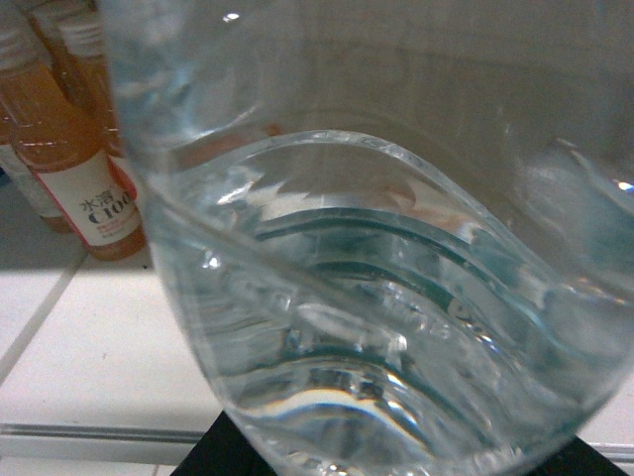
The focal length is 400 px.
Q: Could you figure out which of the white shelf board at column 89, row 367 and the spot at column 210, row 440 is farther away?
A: The white shelf board at column 89, row 367.
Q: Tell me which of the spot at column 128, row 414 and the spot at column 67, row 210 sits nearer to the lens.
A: The spot at column 128, row 414.
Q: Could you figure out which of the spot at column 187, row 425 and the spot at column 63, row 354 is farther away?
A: The spot at column 63, row 354.
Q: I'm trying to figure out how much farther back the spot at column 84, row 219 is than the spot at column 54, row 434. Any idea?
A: 0.060 m.
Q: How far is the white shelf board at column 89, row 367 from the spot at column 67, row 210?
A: 0.134 m.
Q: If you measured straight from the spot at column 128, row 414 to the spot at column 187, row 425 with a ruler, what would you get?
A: 0.048 m.
